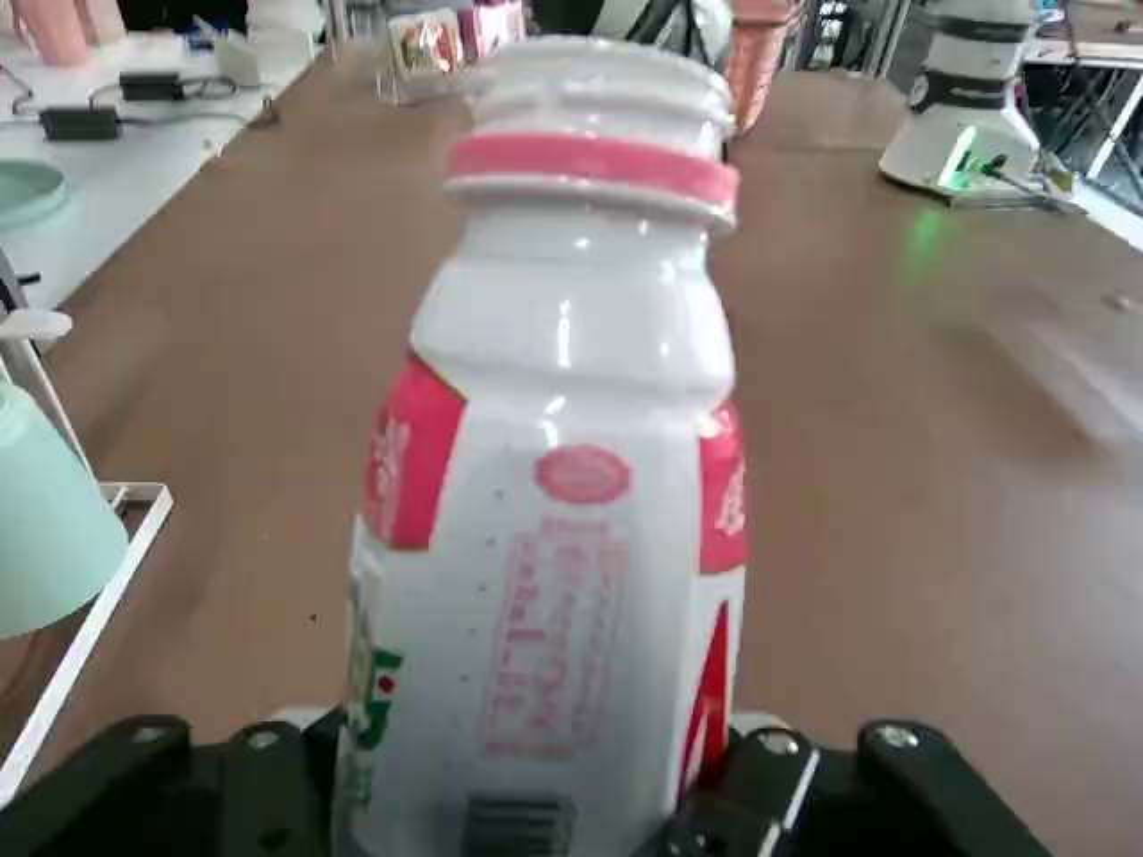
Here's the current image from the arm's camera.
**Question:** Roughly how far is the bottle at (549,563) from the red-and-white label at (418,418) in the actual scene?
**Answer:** 2.4 cm

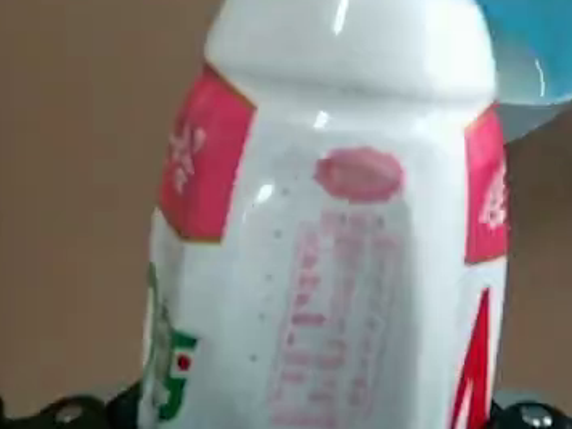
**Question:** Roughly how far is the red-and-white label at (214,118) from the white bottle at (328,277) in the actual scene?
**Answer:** 2.7 cm

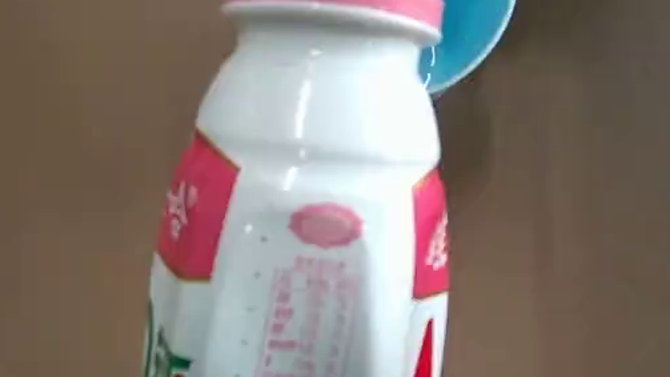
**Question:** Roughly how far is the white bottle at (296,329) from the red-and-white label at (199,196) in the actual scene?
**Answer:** 2.7 cm

